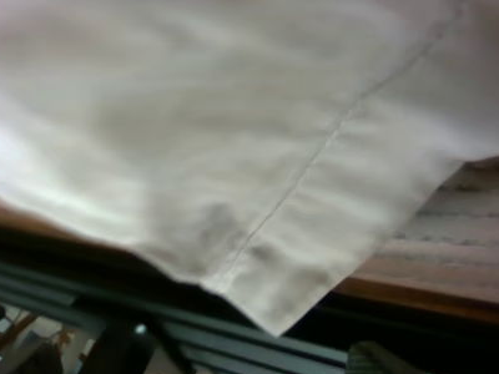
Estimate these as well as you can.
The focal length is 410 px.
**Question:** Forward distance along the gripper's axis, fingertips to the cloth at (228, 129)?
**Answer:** ~27 mm

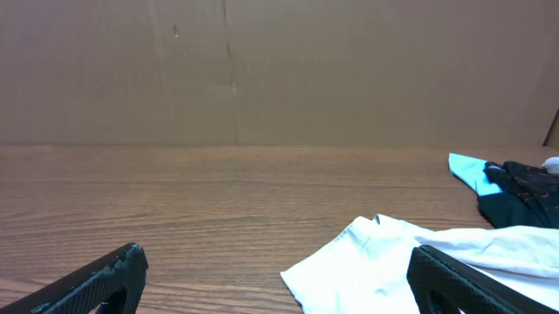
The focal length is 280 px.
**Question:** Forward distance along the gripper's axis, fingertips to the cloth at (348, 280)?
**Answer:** ~148 mm

